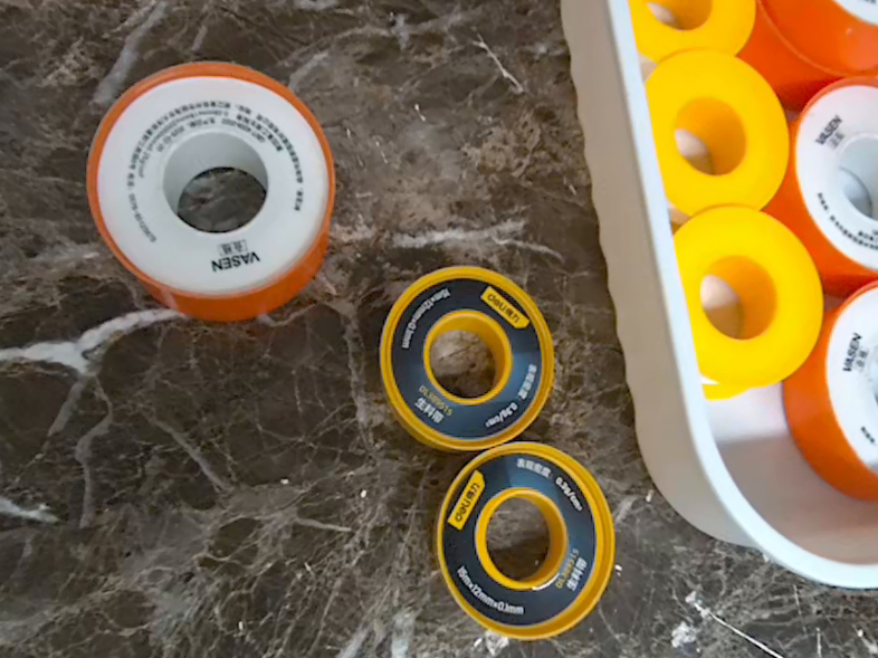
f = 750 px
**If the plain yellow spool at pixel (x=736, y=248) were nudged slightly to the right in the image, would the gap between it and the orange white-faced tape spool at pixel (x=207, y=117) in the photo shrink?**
No

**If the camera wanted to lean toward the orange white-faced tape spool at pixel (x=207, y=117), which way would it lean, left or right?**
Left

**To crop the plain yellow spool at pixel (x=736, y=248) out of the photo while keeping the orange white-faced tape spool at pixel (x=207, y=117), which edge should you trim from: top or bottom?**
Bottom

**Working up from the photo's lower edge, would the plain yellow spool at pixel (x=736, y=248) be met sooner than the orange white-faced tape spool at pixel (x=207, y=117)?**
Yes

